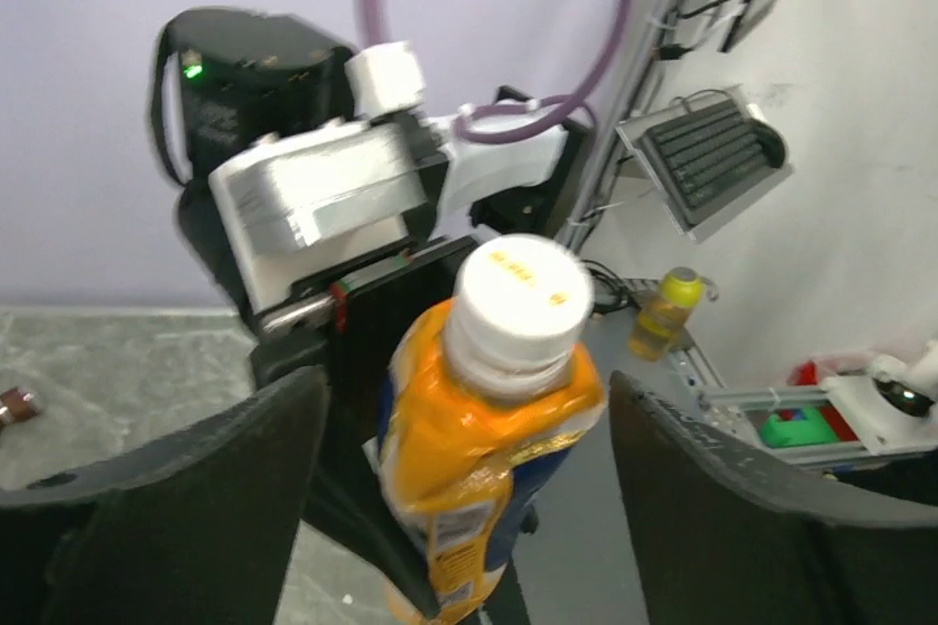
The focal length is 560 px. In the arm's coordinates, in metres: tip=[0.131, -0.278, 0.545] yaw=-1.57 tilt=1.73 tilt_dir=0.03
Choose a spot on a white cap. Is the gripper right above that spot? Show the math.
White cap: pixel (524, 298)
Going straight down, the gripper lands at: (466, 381)
Gap right in the picture ≈ 0.007 m
Gap up in the picture ≈ -0.005 m, after correcting for the viewing angle (in raw pixels, the point is above the landing spot)
Picture right, in the arm's axes = (cos(yaw), sin(yaw)) = (cos(-1.57), sin(-1.57)) = (0.001, -1.000)
Picture up, in the arm's axes = (-sin(yaw), cos(yaw)) = (1.000, 0.001)
Move = gap right × picture right + gap up × picture up = 0.007 × (0.001, -1.000) + (-0.005) × (1.000, 0.001) = (-0.005, -0.007) m
New position = tip + move = (0.131, -0.278) + (-0.005, -0.007) = (0.126, -0.285) m
Distance to move = √((-0.005)² + (-0.007)²) = 0.009 m
Lined up (within 0.02 m)? 0.009 < 0.02, so yes
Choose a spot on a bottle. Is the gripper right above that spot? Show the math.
Bottle: pixel (493, 400)
Going straight down, the gripper lands at: (466, 381)
Gap right in the picture ≈ 0.006 m
Gap up in the picture ≈ -0.010 m
Picture right, in the arm's axes = (cos(yaw), sin(yaw)) = (cos(-1.57), sin(-1.57)) = (0.001, -1.000)
Picture up, in the arm's axes = (-sin(yaw), cos(yaw)) = (1.000, 0.001)
Move = gap right × picture right + gap up × picture up = 0.006 × (0.001, -1.000) + (-0.010) × (1.000, 0.001) = (-0.010, -0.006) m
New position = tip + move = (0.131, -0.278) + (-0.010, -0.006) = (0.121, -0.284) m
Distance to move = √((-0.010)² + (-0.006)²) = 0.012 m
Lined up (within 0.02 m)? 0.012 < 0.02, so yes
